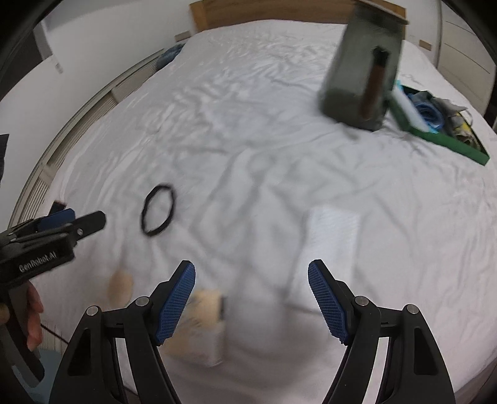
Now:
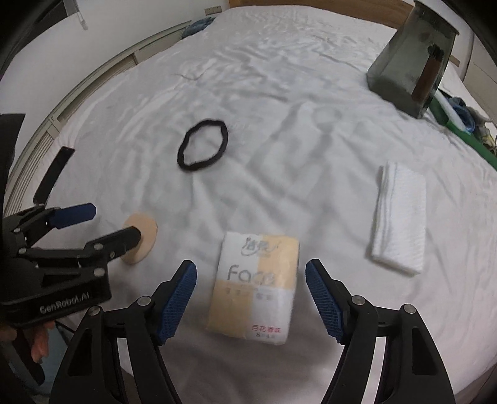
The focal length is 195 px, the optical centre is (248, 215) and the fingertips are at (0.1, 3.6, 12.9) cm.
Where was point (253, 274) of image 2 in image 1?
[187, 319]
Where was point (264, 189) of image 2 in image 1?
[201, 249]
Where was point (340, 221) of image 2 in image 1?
[258, 274]
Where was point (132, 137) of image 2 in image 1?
[108, 201]
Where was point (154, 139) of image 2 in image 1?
[123, 203]
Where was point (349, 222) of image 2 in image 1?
[267, 273]
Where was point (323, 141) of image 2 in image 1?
[251, 195]
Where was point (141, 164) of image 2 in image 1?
[116, 228]
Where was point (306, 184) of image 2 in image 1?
[233, 241]
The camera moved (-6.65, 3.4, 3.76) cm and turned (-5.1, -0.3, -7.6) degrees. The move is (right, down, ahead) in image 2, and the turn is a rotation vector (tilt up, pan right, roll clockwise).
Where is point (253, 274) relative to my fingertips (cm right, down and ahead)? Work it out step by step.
In image 1: (187, 319)
Lens distortion: too large to triangulate
Estimated depth ≈ 12.6 cm
Right of the camera ≈ 0.4 cm
Down from the camera ≈ 4.0 cm
From the fingertips = (right, down, depth) - fingertips = (0.4, 4.0, 12.6) - (0.1, 3.6, 12.9) = (0.3, 0.4, -0.3) cm
If I closed now, would that point be between the fingertips? yes
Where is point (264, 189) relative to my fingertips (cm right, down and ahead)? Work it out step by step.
In image 1: (201, 249)
Lens distortion: small
Without the rotation = (201, 249) rotated by (5.1, 0.3, 7.6) degrees = (200, 225)
Shift in x = 200 - 264 = -64 px
Pixels from centre = 200 - 248 = -48 px
Depth = (focal length · move right - pixels from centre · move ahead) / shift = (195 · (-6.65) - (-48) · 3.76) / (-64) = (-1296.75 - (-180.48)) / (-64) = -1116.27 / (-64) = 17.4 cm
Right of the camera = (x - centre x) · depth / focal length = (264 - 248) · 17.4 / 195 = 1.4 cm
Down from the camera = (y - centre y) · depth / focal length = (189 - 215) · 17.4 / 195 = -2.3 cm
From the fingertips = (right, down, depth) - fingertips = (1.4, -2.3, 17.4) - (0.1, 3.6, 12.9) = (1.3, -5.9, 4.5) cm
If I closed now, would that point be between the fingertips? no
